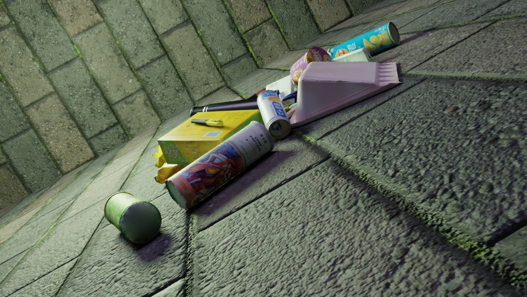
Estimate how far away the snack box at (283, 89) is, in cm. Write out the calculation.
Edges: (265, 88), (290, 76)
True size across the line of sight ≈ 8.1 cm
Size in pixels = √((290 - 265)² + (88 - 76)²) = 28 px
Focal length ≈ 460 px
Distance = focal length × true size / size in pixels = 460 × 8.1 / 28 = 133.1 cm
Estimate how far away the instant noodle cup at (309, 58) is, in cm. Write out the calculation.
Edges: (290, 78), (327, 52)
True size across the line of sight ≈ 13.4 cm
Size in pixels = √((327 - 290)² + (78 - 52)²) = 45 px
Distance = focal length × true size / size in pixels = 460 × 13.4 / 45 = 137.0 cm
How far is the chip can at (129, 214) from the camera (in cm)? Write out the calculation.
Edges: (111, 195), (155, 237)
True size across the line of sight ≈ 11.3 cm
Size in pixels = √((155 - 111)² + (237 - 195)²) = 61 px
Distance = focal length × true size / size in pixels = 460 × 11.3 / 61 = 85.2 cm
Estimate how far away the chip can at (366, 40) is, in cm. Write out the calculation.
Edges: (331, 57), (397, 28)
True size across the line of sight ≈ 21.3 cm
Size in pixels = √((397 - 331)² + (57 - 28)²) = 72 px
Distance = focal length × true size / size in pixels = 460 × 21.3 / 72 = 136.1 cm
